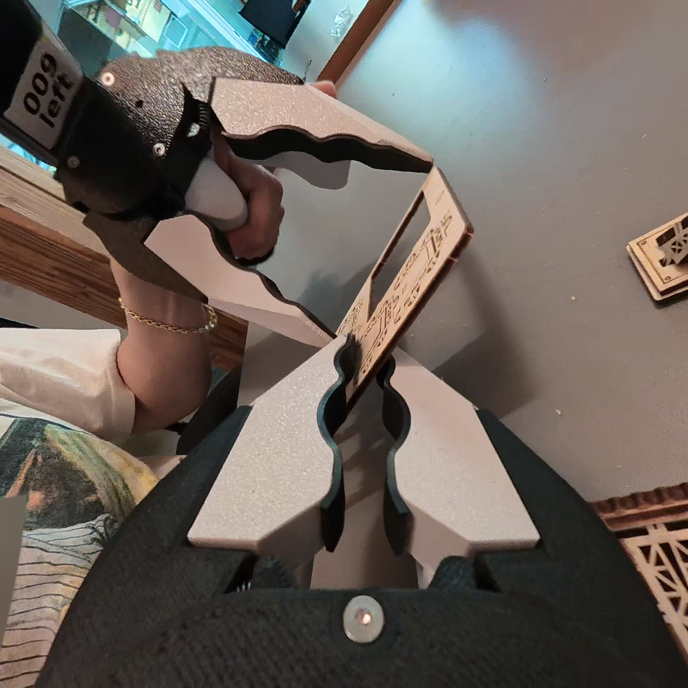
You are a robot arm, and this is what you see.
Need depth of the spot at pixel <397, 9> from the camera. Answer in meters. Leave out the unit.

0.499

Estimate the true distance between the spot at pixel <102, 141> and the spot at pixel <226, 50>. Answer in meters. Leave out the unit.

0.068

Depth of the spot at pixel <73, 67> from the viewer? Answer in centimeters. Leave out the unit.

16.8

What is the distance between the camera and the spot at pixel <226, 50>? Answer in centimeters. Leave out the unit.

17.2

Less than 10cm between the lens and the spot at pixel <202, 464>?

yes

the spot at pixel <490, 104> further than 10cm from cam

yes

